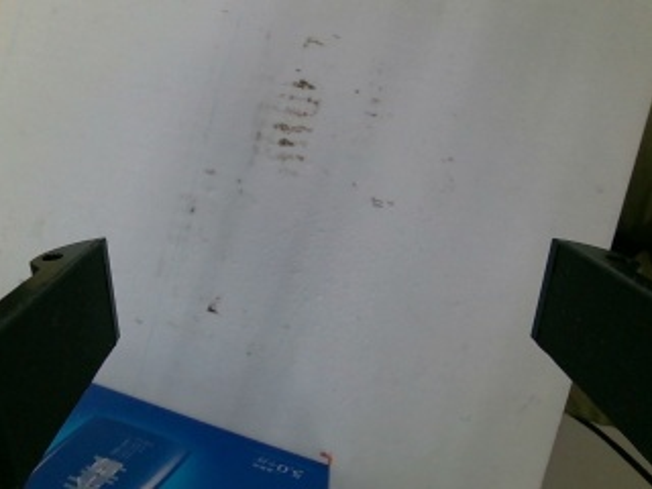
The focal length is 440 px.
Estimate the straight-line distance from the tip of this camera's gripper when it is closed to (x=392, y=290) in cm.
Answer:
21.7

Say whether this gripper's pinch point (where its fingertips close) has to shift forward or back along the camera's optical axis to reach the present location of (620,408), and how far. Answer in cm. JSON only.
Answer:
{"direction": "back", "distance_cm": 3.1}

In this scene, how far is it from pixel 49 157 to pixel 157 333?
0.538ft

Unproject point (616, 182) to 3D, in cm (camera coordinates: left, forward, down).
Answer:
(-20.2, 32.7, -4.3)

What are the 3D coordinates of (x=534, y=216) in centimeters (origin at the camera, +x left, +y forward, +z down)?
(-14.6, 32.6, -1.9)

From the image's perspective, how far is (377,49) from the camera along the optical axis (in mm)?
332

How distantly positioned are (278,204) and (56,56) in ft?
0.713

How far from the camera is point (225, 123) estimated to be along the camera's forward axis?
0.330 meters

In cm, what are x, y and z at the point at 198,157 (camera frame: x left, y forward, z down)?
(9.7, 32.9, -6.6)

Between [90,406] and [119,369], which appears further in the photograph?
[119,369]

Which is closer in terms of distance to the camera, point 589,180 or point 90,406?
point 90,406

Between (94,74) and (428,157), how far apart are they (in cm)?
26.6

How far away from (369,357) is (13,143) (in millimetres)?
325

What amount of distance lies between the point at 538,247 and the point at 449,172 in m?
0.082

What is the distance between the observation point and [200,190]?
328 millimetres

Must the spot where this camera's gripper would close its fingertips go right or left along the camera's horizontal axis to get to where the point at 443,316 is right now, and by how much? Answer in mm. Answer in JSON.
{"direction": "right", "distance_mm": 83}

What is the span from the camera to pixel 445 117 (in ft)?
1.080

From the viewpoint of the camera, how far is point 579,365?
92 millimetres

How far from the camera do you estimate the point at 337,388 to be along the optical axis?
0.321 m

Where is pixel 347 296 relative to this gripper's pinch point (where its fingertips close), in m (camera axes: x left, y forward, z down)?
(-0.016, 0.210, 0.030)

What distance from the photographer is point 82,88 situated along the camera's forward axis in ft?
1.091

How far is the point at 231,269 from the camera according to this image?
0.325 m

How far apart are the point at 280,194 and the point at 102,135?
148mm

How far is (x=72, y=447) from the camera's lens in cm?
24.0
